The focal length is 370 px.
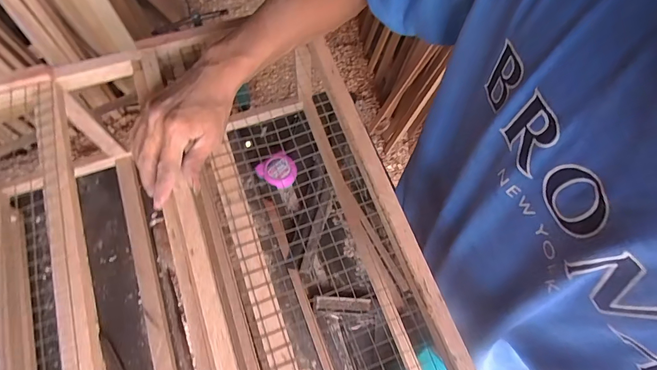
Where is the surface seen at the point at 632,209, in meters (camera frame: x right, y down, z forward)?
(0.165, 0.013, 0.200)

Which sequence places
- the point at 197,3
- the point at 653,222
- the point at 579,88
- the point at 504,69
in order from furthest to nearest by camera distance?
the point at 197,3 → the point at 504,69 → the point at 579,88 → the point at 653,222

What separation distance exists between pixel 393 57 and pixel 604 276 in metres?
1.450

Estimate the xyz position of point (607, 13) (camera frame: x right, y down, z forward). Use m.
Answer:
(0.150, -0.092, 0.199)

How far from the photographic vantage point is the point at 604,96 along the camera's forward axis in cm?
20.3

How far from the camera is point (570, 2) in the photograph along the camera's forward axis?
218 millimetres

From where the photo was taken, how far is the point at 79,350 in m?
0.329

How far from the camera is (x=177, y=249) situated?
14.64 inches

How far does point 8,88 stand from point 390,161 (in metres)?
1.238

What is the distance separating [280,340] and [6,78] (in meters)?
0.422

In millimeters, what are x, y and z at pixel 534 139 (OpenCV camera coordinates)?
(142, -31, 256)

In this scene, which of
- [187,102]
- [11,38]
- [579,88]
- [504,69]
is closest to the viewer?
[579,88]

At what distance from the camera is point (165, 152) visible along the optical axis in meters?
0.359

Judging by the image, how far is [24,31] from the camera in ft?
4.154

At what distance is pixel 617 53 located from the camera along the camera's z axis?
0.639 ft

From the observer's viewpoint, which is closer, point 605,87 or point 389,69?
point 605,87

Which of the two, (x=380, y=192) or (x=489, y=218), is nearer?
(x=489, y=218)

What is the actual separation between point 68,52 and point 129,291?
1176mm

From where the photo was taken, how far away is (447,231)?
1.351 feet

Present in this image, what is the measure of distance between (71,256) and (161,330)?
0.216m

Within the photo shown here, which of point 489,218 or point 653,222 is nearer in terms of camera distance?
point 653,222

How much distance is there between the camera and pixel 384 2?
15.21 inches

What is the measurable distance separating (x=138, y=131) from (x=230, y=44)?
131 mm
